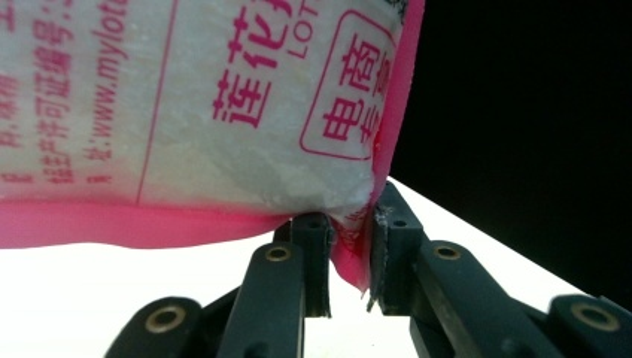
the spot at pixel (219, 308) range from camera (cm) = 6
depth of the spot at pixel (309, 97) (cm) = 7
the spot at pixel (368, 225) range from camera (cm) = 9
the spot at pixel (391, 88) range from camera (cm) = 8
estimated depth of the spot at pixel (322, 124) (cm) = 7
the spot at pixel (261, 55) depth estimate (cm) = 6
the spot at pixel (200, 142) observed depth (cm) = 7
